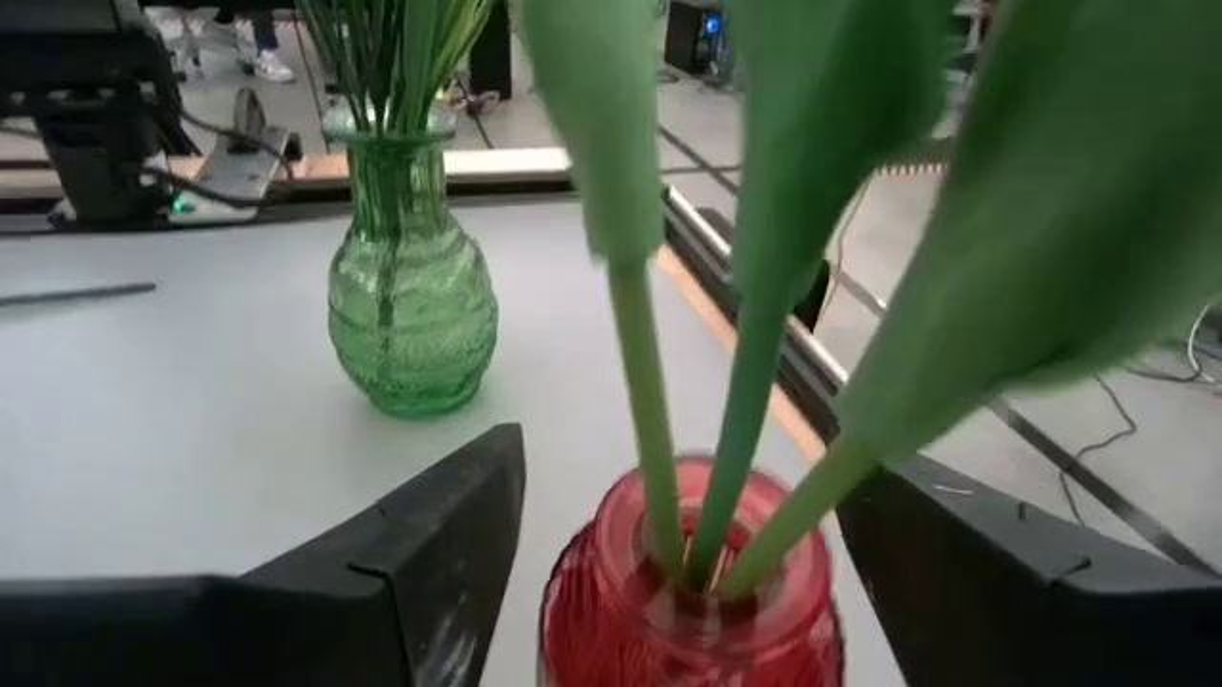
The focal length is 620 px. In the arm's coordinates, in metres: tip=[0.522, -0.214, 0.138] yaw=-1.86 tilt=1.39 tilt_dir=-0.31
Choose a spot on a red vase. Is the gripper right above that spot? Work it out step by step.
Red vase: pixel (638, 632)
Spot straight below the gripper: (676, 463)
Gap right in the picture ≈ -0.007 m
Gap up in the picture ≈ -0.030 m
Picture right, in the arm's axes = (cos(yaw), sin(yaw)) = (cos(-1.86), sin(-1.86)) = (-0.285, -0.958)
Picture up, in the arm's axes = (-sin(yaw), cos(yaw)) = (0.958, -0.285)
Move = gap right * picture right + gap up * picture up = -0.007 * (-0.285, -0.958) + (-0.030) * (0.958, -0.285) = (-0.027, 0.015) m
Target = tip + move = (0.522, -0.214) + (-0.027, 0.015) = (0.495, -0.199) m
Length of the move = sqrt((-0.027)^2 + 0.015^2) = 0.031 m
Lined up (within 0.02 m)? 0.031 >= 0.02, so no
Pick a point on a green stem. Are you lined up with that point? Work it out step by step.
Green stem: pixel (659, 478)
Spot straight below the gripper: (676, 463)
Gap right in the picture ≈ -0.005 m
Gap up in the picture ≈ -0.018 m
Picture right, in the arm's axes = (cos(yaw), sin(yaw)) = (cos(-1.86), sin(-1.86)) = (-0.285, -0.958)
Picture up, in the arm's axes = (-sin(yaw), cos(yaw)) = (0.958, -0.285)
Move = gap right * picture right + gap up * picture up = -0.005 * (-0.285, -0.958) + (-0.018) * (0.958, -0.285) = (-0.016, 0.010) m
Target = tip + move = (0.522, -0.214) + (-0.016, 0.010) = (0.506, -0.204) m
Length of the move = sqrt((-0.016)^2 + 0.010^2) = 0.019 m
Lined up (within 0.02 m)? 0.019 < 0.02, so yes
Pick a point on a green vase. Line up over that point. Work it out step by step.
Green vase: pixel (413, 302)
Spot straight below the gripper: (676, 463)
Gap right in the picture ≈ -0.092 m
Gap up in the picture ≈ 0.149 m
Picture right, in the arm's axes = (cos(yaw), sin(yaw)) = (cos(-1.86), sin(-1.86)) = (-0.285, -0.958)
Picture up, in the arm's axes = (-sin(yaw), cos(yaw)) = (0.958, -0.285)
Move = gap right * picture right + gap up * picture up = -0.092 * (-0.285, -0.958) + 0.149 * (0.958, -0.285) = (0.169, 0.046) m
Target = tip + move = (0.522, -0.214) + (0.169, 0.046) = (0.691, -0.168) m
Length of the move = sqrt(0.169^2 + 0.046^2) = 0.175 m
Lined up to begin with (within 0.02 m)? 0.175 >= 0.02, so no
